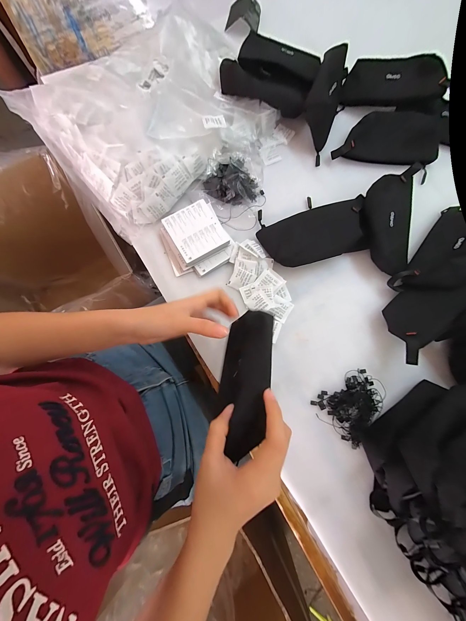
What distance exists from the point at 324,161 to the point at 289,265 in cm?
26.9

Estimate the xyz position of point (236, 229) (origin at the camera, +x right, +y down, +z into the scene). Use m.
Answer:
(0.007, -0.164, 0.465)

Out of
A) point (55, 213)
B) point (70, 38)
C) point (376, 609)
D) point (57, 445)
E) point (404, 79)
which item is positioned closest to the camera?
point (57, 445)

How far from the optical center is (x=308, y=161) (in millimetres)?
496

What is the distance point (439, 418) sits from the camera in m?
0.317

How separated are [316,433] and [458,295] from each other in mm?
326

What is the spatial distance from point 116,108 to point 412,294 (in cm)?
63.0

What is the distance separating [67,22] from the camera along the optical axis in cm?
57.5

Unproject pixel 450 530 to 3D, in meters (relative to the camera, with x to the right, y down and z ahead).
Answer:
(0.254, 0.257, 0.269)

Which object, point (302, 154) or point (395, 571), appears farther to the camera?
point (302, 154)

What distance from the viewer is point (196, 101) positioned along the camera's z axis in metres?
0.428

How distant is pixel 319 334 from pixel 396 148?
0.432m

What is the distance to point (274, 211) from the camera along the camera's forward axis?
0.463 meters

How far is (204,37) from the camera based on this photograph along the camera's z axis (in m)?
0.487

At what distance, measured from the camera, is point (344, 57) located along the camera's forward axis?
466 mm

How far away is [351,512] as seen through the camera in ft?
1.177

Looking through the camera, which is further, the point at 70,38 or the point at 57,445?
the point at 70,38

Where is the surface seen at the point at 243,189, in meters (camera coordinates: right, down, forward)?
(0.021, -0.236, 0.449)

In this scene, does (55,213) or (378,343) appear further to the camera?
(55,213)

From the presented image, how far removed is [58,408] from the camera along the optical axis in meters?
0.230

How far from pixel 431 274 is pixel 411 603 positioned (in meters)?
0.489

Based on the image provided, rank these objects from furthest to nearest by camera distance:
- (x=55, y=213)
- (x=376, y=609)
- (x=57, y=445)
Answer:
(x=55, y=213) → (x=376, y=609) → (x=57, y=445)

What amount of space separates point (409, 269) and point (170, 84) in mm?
538
